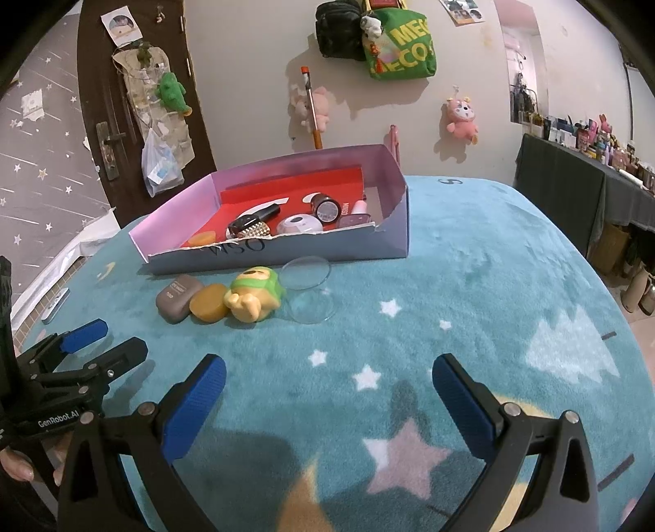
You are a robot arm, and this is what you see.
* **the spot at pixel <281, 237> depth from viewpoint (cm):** 20
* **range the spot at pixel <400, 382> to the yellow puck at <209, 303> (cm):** 15
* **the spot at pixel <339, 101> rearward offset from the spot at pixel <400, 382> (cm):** 88
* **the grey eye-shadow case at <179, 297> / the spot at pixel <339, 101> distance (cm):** 124
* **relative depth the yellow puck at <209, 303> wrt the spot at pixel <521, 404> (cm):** 9
